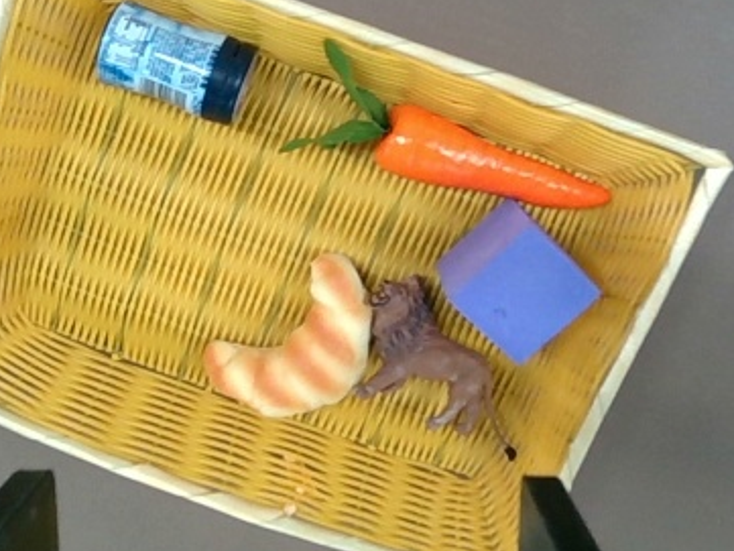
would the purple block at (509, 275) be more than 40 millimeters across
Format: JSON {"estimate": true}
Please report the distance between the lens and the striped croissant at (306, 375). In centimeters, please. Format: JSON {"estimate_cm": 47.4}
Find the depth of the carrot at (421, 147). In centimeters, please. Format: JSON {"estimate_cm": 43.9}
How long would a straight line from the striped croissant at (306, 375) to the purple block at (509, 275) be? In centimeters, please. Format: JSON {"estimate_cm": 13.8}
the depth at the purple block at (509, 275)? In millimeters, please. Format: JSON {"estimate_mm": 426}
